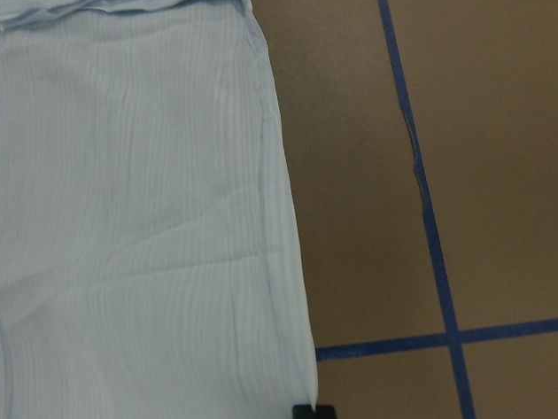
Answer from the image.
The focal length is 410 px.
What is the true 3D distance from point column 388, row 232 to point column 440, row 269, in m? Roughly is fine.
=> They're about 0.05 metres apart.
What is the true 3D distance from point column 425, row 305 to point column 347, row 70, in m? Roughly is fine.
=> They're about 0.23 metres apart.
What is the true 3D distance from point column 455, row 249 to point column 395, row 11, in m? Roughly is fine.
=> They're about 0.24 metres apart.
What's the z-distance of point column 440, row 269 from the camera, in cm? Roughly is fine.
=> 34 centimetres or so.
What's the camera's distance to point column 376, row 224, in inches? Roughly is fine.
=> Maybe 14 inches.
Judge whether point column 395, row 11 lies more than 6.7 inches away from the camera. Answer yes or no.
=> Yes.
